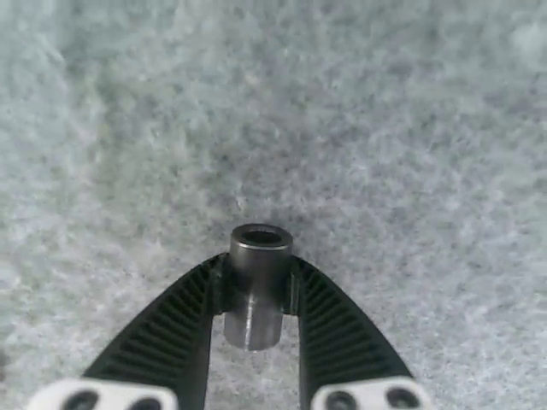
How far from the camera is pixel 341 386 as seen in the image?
0.257 ft

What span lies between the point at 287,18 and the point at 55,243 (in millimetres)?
99

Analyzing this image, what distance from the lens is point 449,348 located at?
0.14 metres

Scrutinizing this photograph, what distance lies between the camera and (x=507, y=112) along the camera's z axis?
0.11 meters

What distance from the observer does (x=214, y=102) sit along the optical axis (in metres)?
0.11

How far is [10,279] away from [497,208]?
6.25 inches

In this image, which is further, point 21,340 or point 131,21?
point 21,340

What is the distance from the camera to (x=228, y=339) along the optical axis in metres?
0.12

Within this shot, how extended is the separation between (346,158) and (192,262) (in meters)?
0.06

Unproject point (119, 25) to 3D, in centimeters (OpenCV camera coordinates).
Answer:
(-4.2, -4.7, 10.0)

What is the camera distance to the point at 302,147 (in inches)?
4.35

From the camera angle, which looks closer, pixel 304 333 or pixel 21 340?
pixel 304 333

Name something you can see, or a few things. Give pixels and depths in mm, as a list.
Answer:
- black sleeve (256, 291): 109 mm

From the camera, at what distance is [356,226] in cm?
11.9

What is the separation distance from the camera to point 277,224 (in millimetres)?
120

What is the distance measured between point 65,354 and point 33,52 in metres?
0.10

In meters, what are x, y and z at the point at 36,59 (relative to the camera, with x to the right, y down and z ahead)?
(-0.066, -0.040, 0.104)

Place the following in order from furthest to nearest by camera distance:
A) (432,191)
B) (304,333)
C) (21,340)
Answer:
(21,340)
(432,191)
(304,333)
